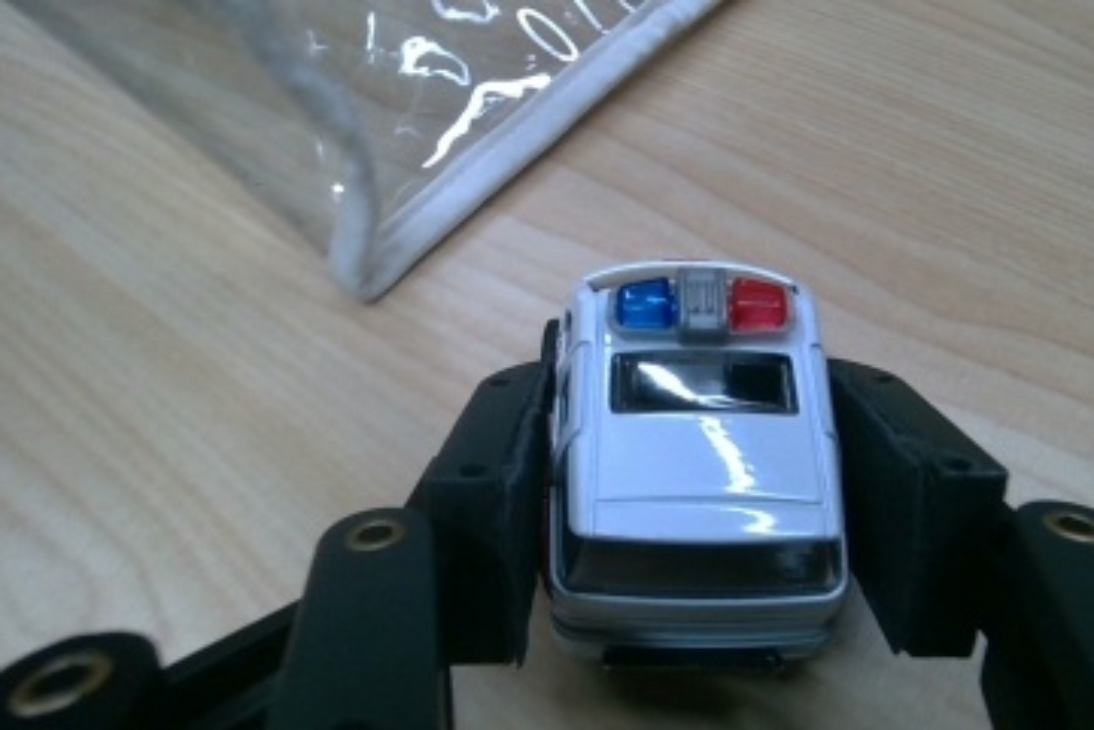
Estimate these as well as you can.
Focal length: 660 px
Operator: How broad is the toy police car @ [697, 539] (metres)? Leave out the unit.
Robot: 0.033
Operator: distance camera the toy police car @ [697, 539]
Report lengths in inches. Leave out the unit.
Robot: 2.7
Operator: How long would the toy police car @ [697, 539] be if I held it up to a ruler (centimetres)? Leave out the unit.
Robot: 4.8
